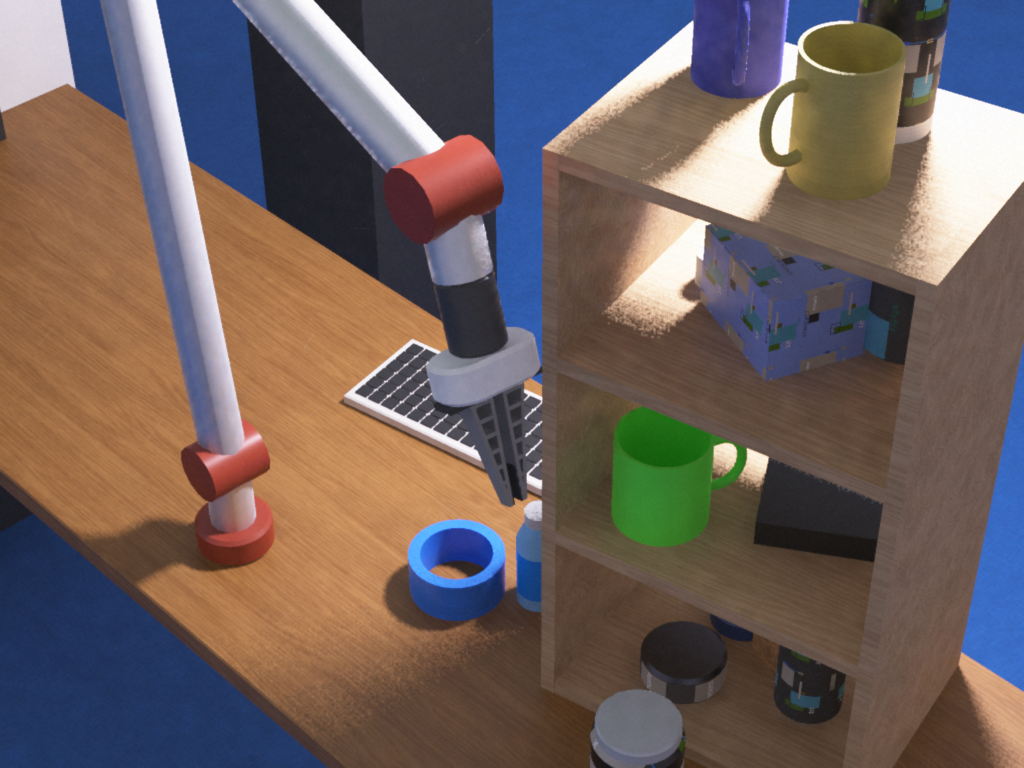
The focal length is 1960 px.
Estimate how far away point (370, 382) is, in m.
2.286
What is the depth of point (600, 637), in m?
1.973
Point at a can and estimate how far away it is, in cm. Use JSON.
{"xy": [683, 662], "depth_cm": 189.9}
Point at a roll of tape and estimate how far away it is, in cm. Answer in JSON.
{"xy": [457, 591], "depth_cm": 198.6}
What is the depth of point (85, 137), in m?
2.734
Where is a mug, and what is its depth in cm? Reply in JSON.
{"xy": [738, 46], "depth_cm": 152.8}
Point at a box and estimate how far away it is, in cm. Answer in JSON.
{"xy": [815, 515], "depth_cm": 176.9}
